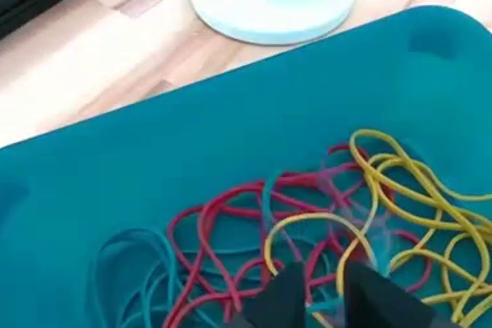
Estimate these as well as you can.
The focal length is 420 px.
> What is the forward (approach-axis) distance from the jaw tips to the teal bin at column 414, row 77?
9.5 cm
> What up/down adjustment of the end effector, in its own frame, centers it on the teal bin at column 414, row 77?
up 4.6 cm
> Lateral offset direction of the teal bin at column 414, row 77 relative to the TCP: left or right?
right
